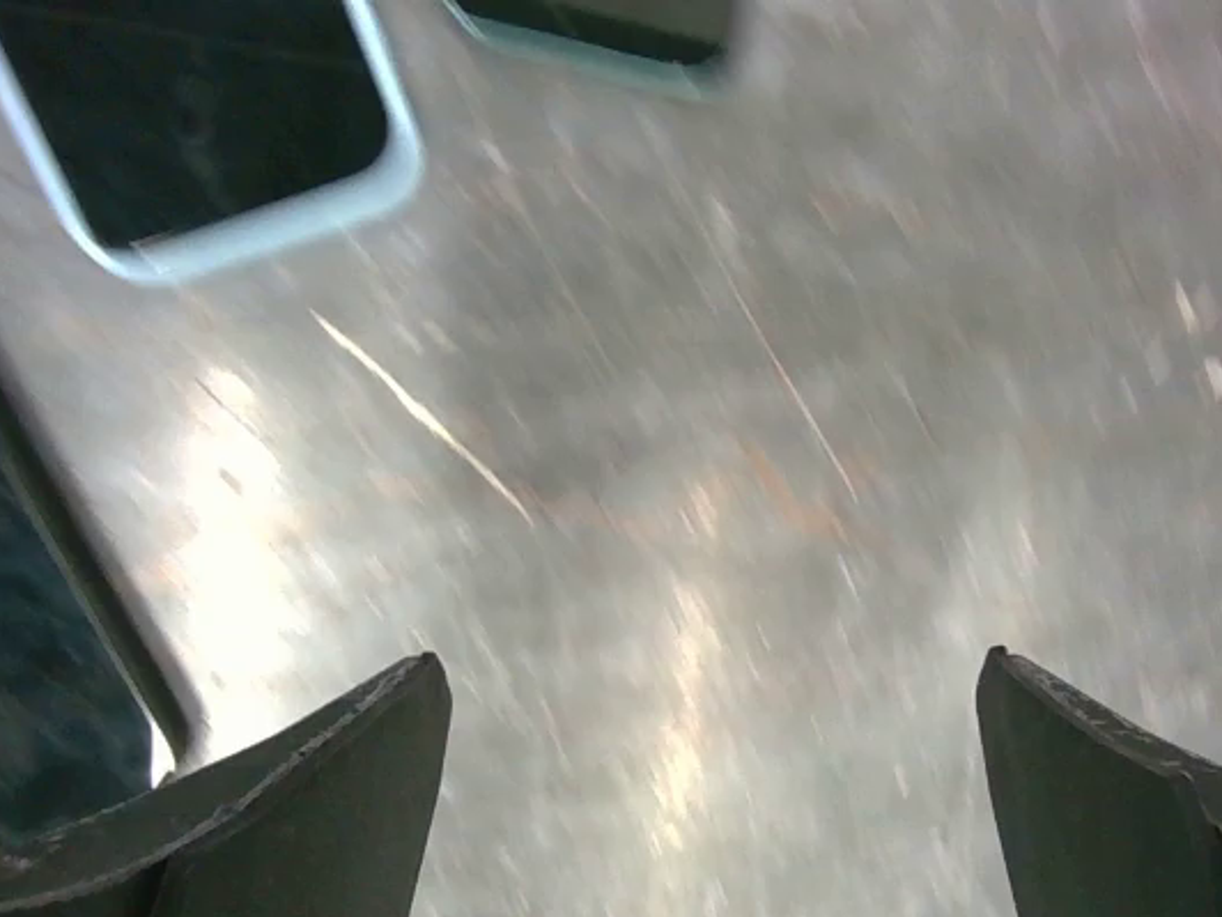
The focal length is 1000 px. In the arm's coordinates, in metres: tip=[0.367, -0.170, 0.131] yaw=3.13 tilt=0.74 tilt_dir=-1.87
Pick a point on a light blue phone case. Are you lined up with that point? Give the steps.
Light blue phone case: pixel (361, 196)
Spot straight below the gripper: (600, 544)
Error right in the image ~ -0.054 m
Error up in the image ~ 0.083 m
Image right, in the arm's axes = (cos(yaw), sin(yaw)) = (cos(3.13), sin(3.13)) = (-1.000, 0.012)
Image up, in the arm's axes = (-sin(yaw), cos(yaw)) = (-0.012, -1.000)
Move = error right * image right + error up * image up = -0.054 * (-1.000, 0.012) + 0.083 * (-0.012, -1.000) = (0.053, -0.084) m
New position = tip + move = (0.367, -0.170) + (0.053, -0.084) = (0.420, -0.254) m
Distance to move = sqrt(0.053**2 + (-0.084)**2) = 0.099 m
Lined up (within 0.02 m)? 0.099 >= 0.02, so no
